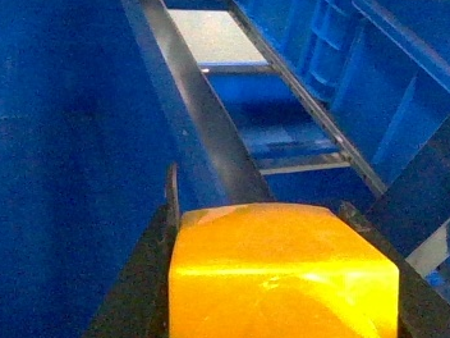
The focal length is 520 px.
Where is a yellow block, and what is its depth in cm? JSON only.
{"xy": [280, 305], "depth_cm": 6.9}
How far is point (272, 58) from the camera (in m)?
0.900
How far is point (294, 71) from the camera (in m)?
0.794
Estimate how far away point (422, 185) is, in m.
0.276
